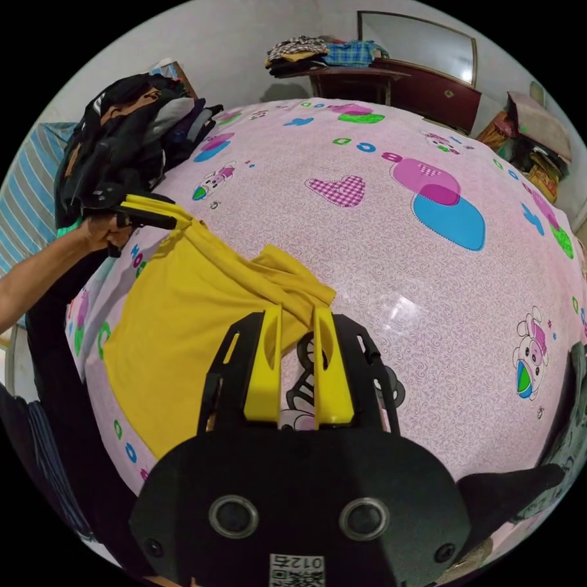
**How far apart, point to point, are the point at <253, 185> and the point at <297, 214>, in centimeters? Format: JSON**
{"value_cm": 12.5}

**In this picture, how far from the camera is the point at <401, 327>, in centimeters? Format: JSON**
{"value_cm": 16.0}

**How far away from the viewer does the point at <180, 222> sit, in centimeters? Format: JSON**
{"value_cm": 23.5}

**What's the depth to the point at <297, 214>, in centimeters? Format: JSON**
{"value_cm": 23.8}

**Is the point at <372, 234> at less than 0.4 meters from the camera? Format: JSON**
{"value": true}

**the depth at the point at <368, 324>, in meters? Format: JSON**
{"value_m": 0.169}

